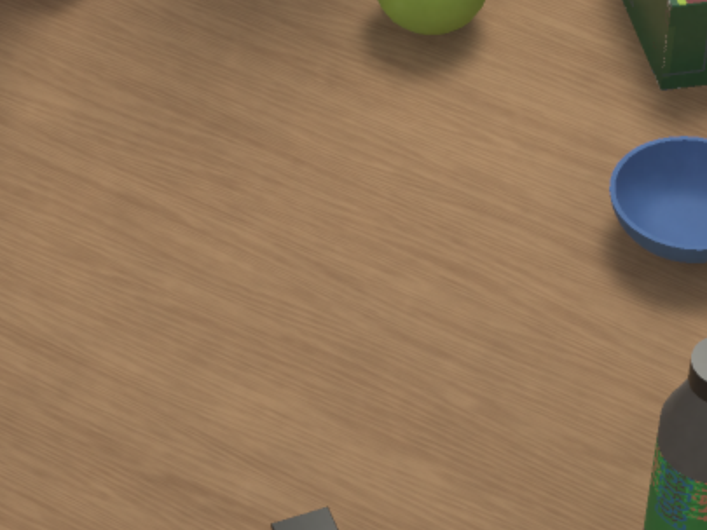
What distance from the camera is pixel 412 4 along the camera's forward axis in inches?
45.77

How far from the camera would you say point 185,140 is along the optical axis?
1.138 m

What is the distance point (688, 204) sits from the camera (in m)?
1.088

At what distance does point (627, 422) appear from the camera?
0.983 metres

